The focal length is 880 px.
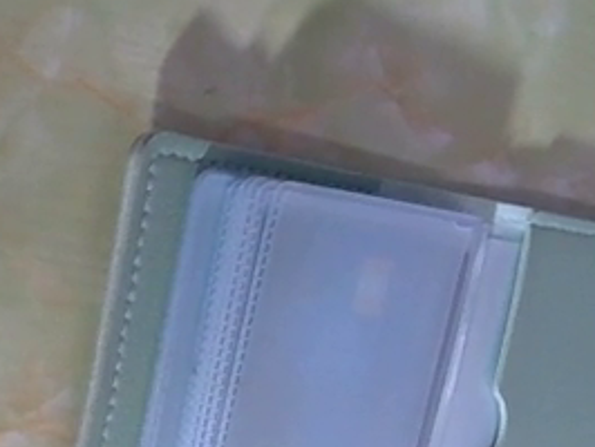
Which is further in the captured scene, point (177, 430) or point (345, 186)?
point (345, 186)

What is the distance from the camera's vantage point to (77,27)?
137 millimetres

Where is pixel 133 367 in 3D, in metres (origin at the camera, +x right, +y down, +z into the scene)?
(-0.027, 0.024, 0.143)

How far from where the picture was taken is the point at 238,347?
0.491ft

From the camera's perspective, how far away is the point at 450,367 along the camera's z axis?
192mm

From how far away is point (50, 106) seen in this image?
0.446 ft

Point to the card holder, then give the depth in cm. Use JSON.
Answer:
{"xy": [571, 439], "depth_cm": 22.7}

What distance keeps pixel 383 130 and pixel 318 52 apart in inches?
0.89

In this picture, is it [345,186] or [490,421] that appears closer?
[345,186]

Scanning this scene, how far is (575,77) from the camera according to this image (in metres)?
0.22

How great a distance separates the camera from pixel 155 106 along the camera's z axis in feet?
0.48

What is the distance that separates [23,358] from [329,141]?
2.82 inches

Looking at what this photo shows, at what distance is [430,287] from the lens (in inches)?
6.99

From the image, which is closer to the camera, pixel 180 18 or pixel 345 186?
pixel 180 18

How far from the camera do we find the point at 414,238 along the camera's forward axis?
17.2 cm

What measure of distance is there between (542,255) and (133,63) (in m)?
0.11

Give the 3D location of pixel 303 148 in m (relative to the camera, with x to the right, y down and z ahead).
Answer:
(0.000, -0.014, 0.170)

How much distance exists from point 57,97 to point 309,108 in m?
0.05
